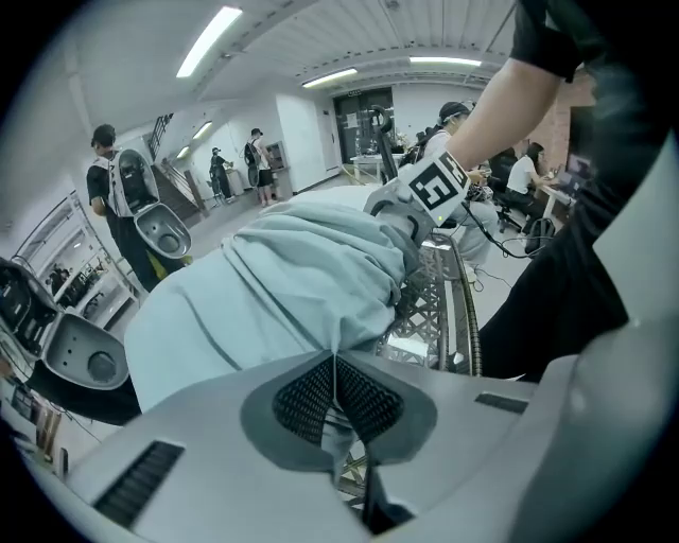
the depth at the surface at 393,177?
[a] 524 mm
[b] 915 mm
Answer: b
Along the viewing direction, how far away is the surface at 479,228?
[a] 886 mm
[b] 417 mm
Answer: a
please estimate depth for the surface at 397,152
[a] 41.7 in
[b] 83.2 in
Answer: b
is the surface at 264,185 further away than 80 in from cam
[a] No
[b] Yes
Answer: b
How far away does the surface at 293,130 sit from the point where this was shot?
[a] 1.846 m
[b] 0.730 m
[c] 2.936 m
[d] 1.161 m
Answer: c
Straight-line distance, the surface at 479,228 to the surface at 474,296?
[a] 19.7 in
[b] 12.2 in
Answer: a
